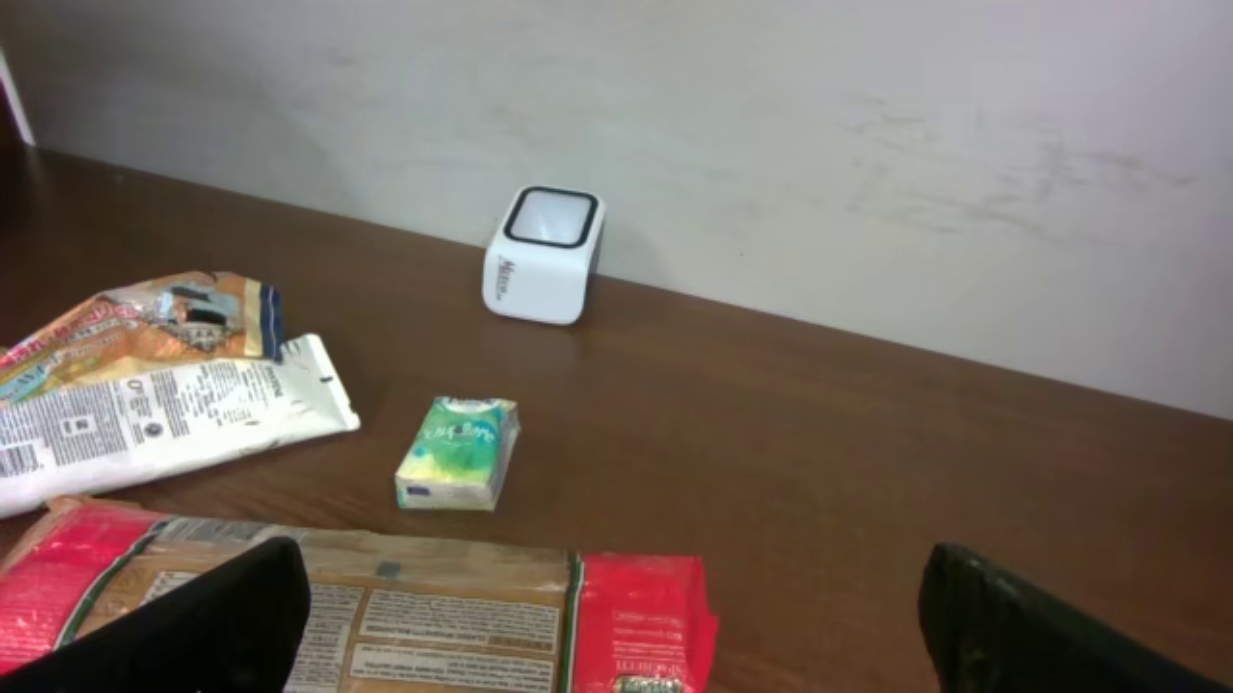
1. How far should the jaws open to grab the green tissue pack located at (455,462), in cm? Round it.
About 5 cm across.
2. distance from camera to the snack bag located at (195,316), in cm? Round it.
Approximately 37 cm.
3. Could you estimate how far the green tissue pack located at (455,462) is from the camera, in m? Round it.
0.33 m or so.
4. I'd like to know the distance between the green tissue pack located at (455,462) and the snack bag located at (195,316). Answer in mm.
approx 190 mm
